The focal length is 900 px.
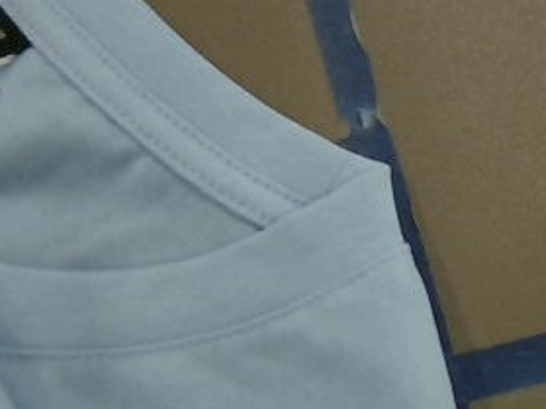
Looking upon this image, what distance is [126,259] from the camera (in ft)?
0.637

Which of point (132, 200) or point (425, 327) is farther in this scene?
point (132, 200)

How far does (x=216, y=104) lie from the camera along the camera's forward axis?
20.6 cm

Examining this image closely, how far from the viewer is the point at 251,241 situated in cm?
19.1

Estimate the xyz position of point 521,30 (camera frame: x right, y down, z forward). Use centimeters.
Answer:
(5.6, -3.9, 20.3)

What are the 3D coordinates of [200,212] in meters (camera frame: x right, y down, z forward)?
(-0.015, 0.002, 0.196)

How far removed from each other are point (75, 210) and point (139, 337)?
3.2 centimetres

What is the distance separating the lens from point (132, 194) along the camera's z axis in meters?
0.200

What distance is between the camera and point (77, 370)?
187 millimetres

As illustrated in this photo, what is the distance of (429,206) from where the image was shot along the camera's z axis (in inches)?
7.51

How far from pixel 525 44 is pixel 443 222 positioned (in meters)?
0.047

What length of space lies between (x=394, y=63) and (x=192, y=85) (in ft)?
0.147

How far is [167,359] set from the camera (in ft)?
0.606

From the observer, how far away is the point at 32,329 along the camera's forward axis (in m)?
0.191

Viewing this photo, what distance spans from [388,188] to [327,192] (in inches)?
0.51

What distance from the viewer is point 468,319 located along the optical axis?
7.07 inches

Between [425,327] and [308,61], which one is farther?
[308,61]

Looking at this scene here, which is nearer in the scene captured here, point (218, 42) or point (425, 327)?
point (425, 327)

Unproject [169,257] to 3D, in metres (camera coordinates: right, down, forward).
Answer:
(-0.021, 0.011, 0.193)

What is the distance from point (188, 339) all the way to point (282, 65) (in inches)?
2.58

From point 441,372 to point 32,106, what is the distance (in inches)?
4.19
